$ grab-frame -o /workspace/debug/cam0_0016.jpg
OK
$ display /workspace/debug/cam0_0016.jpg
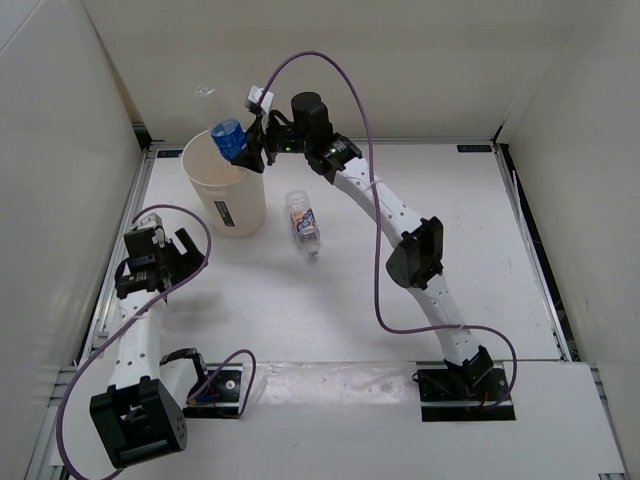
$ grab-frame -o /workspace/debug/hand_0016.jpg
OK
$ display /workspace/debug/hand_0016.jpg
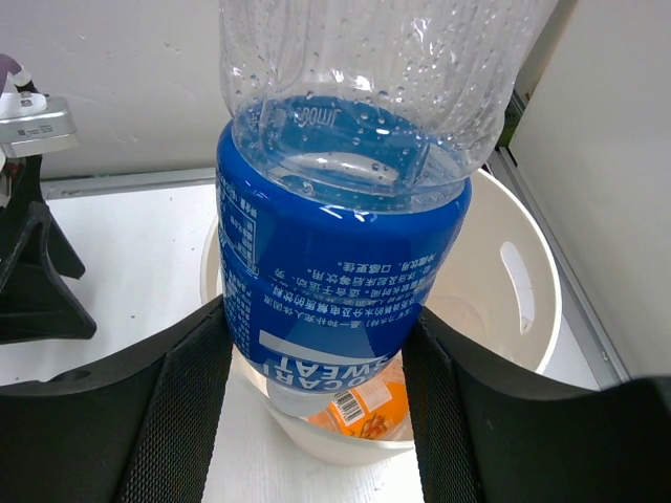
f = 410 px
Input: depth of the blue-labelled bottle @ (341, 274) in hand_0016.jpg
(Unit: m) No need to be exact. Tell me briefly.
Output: The camera is 0.09 meters from the blue-labelled bottle @ (341, 274) in hand_0016.jpg.
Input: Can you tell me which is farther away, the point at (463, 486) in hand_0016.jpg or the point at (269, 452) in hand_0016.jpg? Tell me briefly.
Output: The point at (269, 452) in hand_0016.jpg is more distant.
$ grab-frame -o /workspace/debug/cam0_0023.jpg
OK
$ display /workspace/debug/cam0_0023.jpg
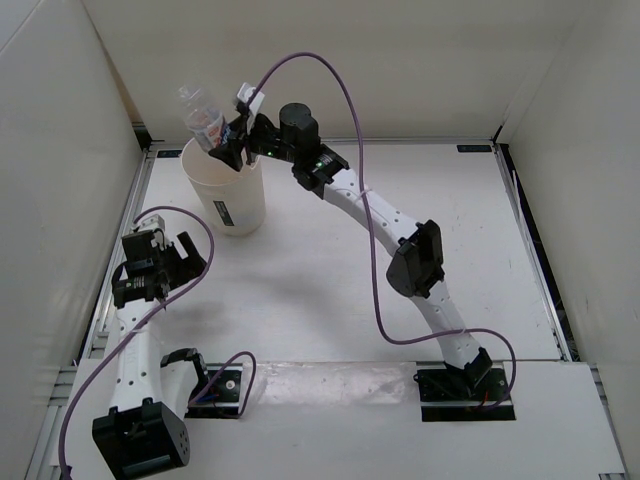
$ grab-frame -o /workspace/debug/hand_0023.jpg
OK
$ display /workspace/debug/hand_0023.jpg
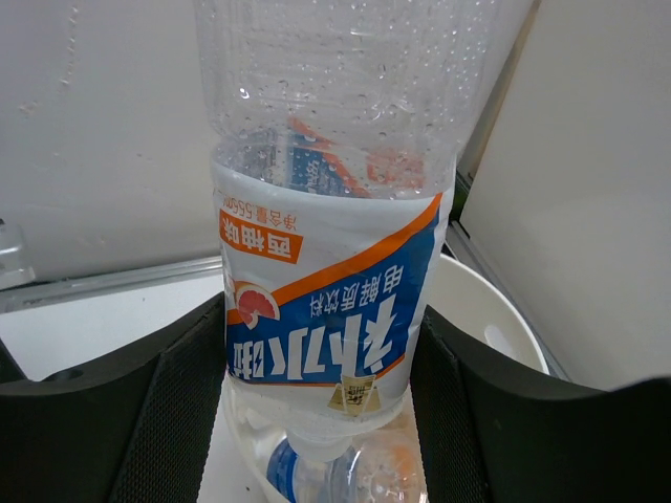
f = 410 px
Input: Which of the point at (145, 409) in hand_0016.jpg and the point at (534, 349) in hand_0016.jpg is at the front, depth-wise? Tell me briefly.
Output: The point at (145, 409) in hand_0016.jpg is closer to the camera.
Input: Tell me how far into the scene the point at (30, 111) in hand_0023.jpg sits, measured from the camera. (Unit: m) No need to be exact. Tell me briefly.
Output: Maybe 0.42 meters.
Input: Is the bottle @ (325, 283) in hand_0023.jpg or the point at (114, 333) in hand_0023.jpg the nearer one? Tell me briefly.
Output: That would be the bottle @ (325, 283) in hand_0023.jpg.
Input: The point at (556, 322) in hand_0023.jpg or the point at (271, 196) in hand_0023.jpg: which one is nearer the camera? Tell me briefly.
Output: The point at (271, 196) in hand_0023.jpg is in front.
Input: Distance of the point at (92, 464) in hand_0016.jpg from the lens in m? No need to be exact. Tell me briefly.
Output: Its depth is about 0.06 meters.
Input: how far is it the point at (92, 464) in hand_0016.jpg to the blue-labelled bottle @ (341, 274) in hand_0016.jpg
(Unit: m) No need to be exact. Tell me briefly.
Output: My estimate is 0.06 meters.
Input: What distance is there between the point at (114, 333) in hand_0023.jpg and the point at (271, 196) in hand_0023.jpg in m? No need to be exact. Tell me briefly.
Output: I get 0.50 meters.
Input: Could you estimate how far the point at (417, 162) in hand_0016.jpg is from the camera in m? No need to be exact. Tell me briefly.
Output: That's 0.11 meters.
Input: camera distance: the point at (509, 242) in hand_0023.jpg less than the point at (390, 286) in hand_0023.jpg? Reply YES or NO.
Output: NO
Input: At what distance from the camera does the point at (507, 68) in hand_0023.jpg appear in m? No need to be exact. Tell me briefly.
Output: Depth: 0.53 meters.
